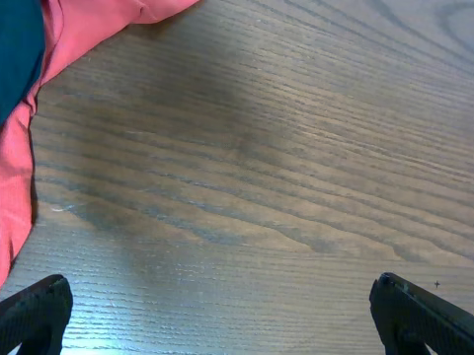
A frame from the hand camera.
To line the gripper up with the cloth at (x=83, y=21) in its own frame, it must move 7.3 cm up.
Along the gripper's pointing direction, the cloth at (x=83, y=21) lies ahead of the fingertips by 16.4 cm.
The side of the gripper that the cloth at (x=83, y=21) is on is the left.
